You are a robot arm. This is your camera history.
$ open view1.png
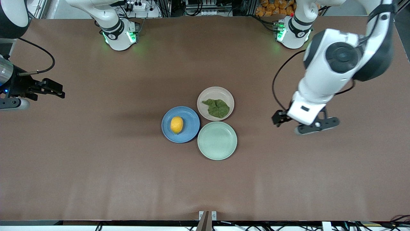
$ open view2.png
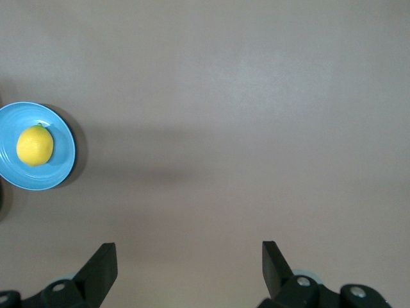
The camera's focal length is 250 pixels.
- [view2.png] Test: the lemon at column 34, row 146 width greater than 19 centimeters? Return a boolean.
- False
